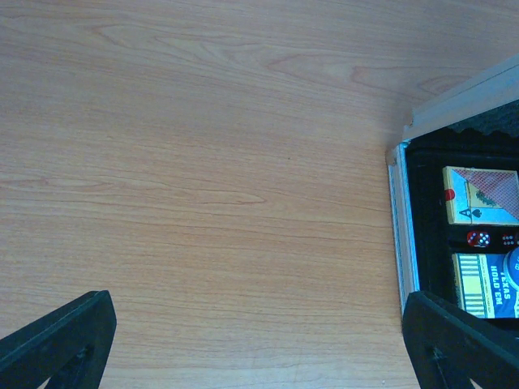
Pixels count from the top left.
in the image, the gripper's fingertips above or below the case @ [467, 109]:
below
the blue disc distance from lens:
13.0 inches
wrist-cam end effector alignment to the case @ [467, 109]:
6.7 inches to the right, 1.1 inches up
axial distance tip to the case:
7.6 inches
